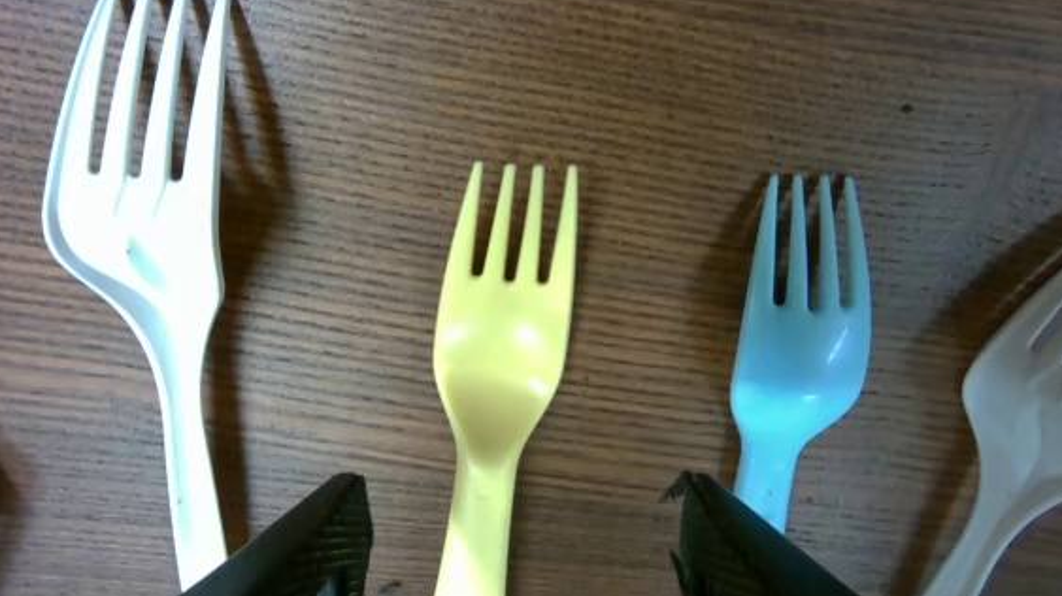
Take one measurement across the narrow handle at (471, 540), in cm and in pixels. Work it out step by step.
True size ≈ 1.4 cm
Endpoints: (446, 538), (508, 543)
Size in the image = √((508 − 446)² + (543 − 538)²) = 62 px
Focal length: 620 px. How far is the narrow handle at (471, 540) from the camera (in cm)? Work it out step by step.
Distance = focal length × true size / size in the image = 620 × 1.4 / 62 = 14.0 cm
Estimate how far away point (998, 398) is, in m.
0.12
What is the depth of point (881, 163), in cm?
11.4
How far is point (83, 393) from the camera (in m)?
0.13
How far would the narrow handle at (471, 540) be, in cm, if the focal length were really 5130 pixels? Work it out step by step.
Distance = focal length × true size / size in the image = 5130 × 1.4 / 62 = 115.8 cm
